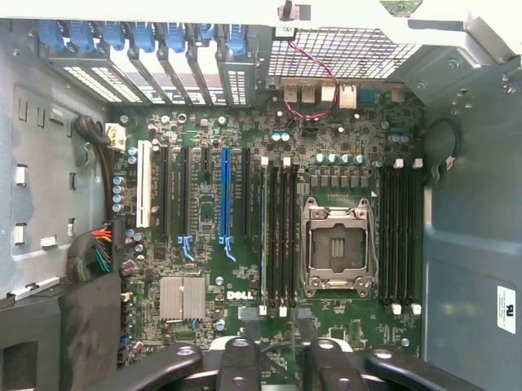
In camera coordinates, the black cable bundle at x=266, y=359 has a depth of 13.0 inches.
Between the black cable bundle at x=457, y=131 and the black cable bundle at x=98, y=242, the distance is 13.4 inches.
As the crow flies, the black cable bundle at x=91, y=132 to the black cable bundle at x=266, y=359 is 10.8 inches.
